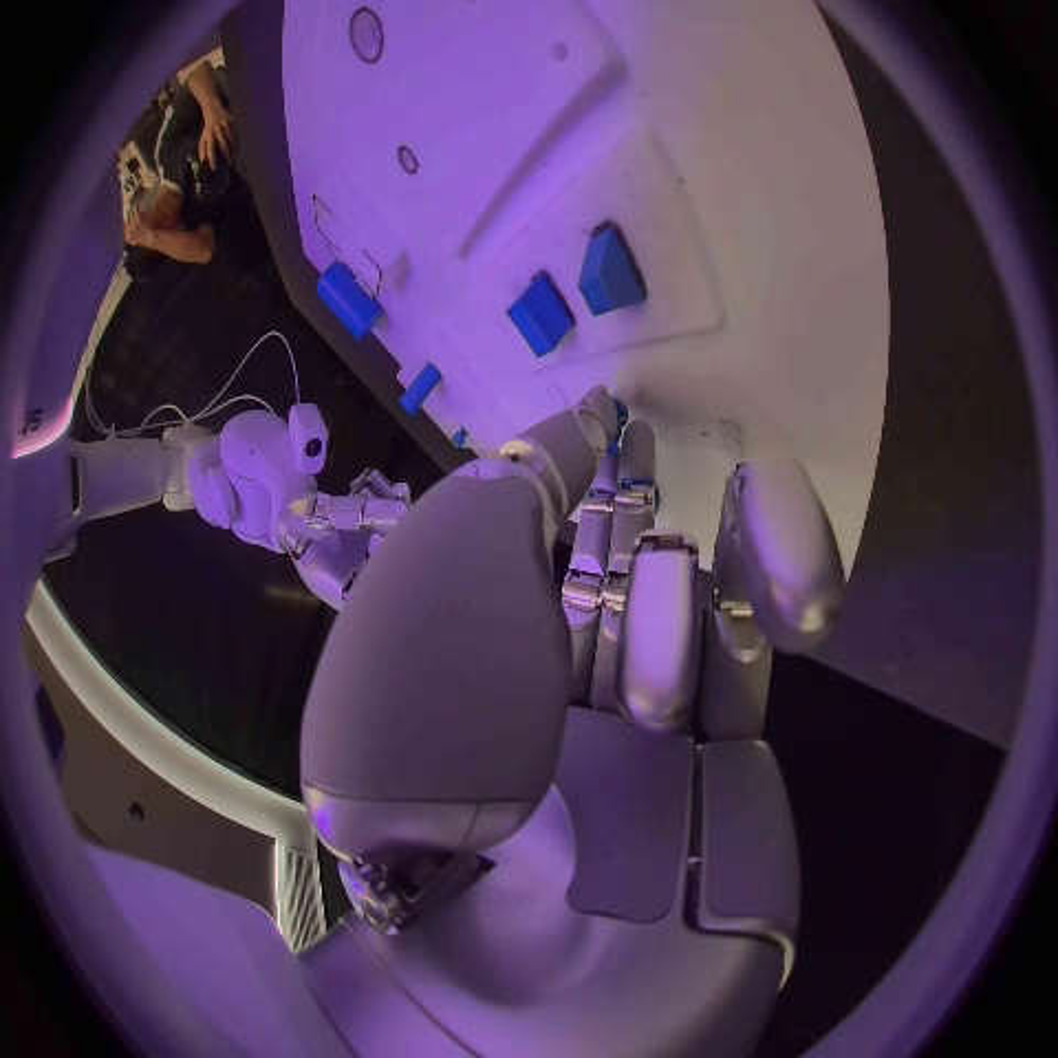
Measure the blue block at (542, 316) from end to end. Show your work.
Real size: about 2.0 cm
Edge pixels: (526, 291), (559, 341)
Size in pixels = sqrt((559 - 526)^2 + (341 - 291)^2) = 60 px
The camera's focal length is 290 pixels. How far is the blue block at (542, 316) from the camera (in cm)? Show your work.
Distance = focal length * real size / size in pixels = 290 * 2.0 / 60 = 9.7 cm
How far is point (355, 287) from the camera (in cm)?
19.8
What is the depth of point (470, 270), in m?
0.13
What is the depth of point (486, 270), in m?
0.12
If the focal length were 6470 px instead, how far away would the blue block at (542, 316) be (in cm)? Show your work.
Distance = focal length * real size / size in pixels = 6470 * 2.0 / 60 = 215.7 cm
